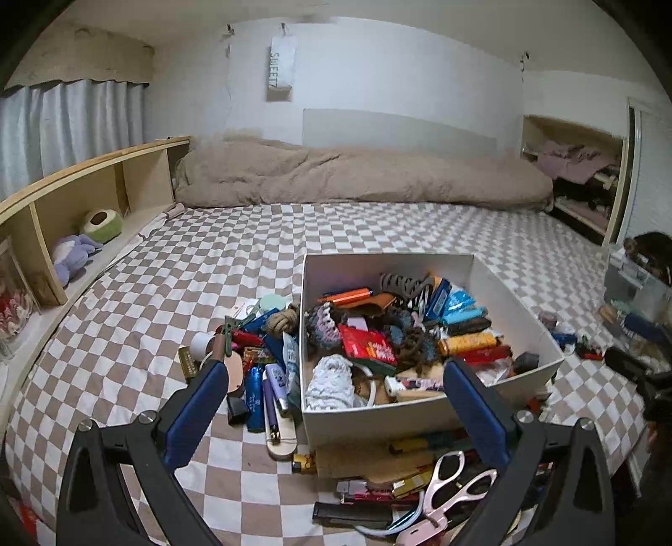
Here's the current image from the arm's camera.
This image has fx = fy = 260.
**Question:** So which is further, the spot at [206, 168] or the spot at [409, 160]?
**Answer:** spot at [409, 160]

**Question:** How far off is the spot at [456, 473] from whoever took this picture in metres?
**Answer:** 0.183

**Question:** distance from the spot at [322, 76] to the spot at [409, 160] in metres?
**Answer:** 0.617

**Question:** How much more remote from the camera is the spot at [543, 232] than the spot at [492, 422] in metres?
**Answer:** 0.806

